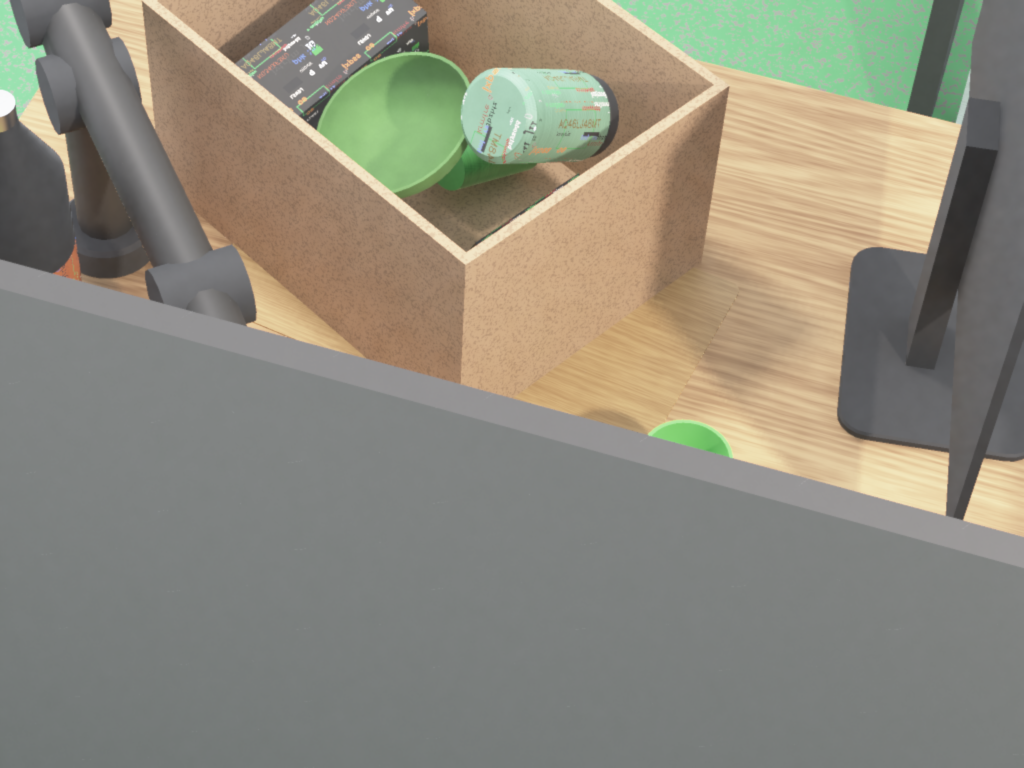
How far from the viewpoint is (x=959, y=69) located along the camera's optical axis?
3539 millimetres

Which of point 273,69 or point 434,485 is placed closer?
point 434,485

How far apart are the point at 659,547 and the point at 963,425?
1.782 feet

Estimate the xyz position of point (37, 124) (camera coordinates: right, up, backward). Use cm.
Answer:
(-44.3, 24.2, -217.7)

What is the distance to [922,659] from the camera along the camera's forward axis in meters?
1.31

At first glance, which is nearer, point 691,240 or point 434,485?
point 434,485

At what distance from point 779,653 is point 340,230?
704 mm

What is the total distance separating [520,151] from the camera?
187.0 cm

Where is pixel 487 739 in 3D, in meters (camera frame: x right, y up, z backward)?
(-0.016, -0.232, -1.524)

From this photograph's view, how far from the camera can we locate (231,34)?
2.07 m

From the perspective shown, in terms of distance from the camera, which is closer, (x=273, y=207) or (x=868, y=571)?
(x=868, y=571)

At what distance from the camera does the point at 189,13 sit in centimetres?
200.8

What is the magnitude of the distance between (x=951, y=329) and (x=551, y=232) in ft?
1.34

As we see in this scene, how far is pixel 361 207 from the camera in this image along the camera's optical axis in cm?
187.3

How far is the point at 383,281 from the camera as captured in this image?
6.278ft

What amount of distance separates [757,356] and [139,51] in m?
0.68

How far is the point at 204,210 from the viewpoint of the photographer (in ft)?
6.89
